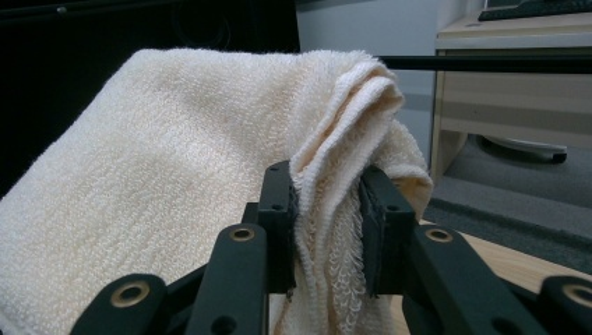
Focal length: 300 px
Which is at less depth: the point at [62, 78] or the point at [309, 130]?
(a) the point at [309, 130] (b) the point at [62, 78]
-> (a)
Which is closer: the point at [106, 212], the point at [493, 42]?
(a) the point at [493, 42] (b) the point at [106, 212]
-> (b)
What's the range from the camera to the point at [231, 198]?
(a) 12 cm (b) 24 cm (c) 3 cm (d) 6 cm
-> (a)
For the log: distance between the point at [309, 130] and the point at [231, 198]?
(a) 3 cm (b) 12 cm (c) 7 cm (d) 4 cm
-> (d)
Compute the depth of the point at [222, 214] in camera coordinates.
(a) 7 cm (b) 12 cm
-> (b)
